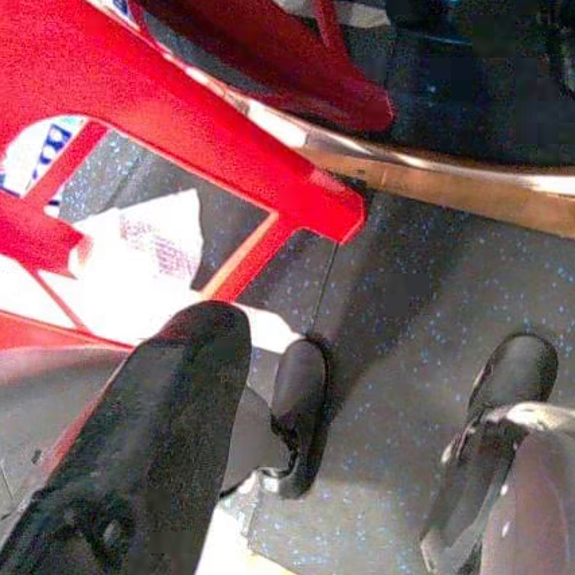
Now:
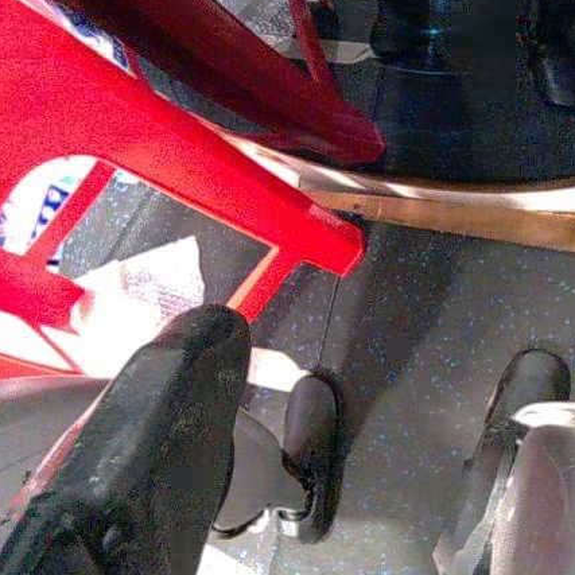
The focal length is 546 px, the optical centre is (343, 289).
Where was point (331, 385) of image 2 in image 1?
[323, 351]
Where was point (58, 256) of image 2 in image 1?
[58, 197]
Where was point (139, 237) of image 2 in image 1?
[140, 186]
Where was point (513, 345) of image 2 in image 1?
[505, 327]
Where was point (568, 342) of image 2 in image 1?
[560, 329]
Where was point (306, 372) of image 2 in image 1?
[298, 336]
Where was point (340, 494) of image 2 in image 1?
[322, 456]
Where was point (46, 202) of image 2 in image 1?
[47, 142]
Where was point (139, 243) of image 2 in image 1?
[140, 191]
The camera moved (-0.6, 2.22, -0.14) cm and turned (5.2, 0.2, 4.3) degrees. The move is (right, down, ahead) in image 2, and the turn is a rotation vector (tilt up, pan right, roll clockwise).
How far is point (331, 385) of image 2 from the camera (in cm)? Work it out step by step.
In image 1: (323, 351)
Lens distortion: small
With the camera's turn undone = (323, 351) rotated by (-5.2, -0.2, -4.3) degrees = (327, 403)
Disparity in y = 403 - 385 = 18 px
Pixels from centre = 403 - 289 = 114 px
Depth = (focal length * move down - pixels from centre * move ahead) / disparity = (546 * 2.22 - 114 * (-0.14)) / 18 = (1212.12 - (-15.96)) / 18 = 1228.08 / 18 = 68.2 cm
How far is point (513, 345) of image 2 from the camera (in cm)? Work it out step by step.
In image 1: (505, 327)
Lens distortion: small
With the camera's turn undone = (505, 327) rotated by (-5.2, -0.2, -4.3) degrees = (509, 365)
Disparity in y = 365 - 345 = 20 px
Pixels from centre = 365 - 289 = 76 px
Depth = (focal length * move down - pixels from centre * move ahead) / disparity = (546 * 2.22 - 76 * (-0.14)) / 20 = (1212.12 - (-10.64)) / 20 = 1222.76 / 20 = 61.1 cm
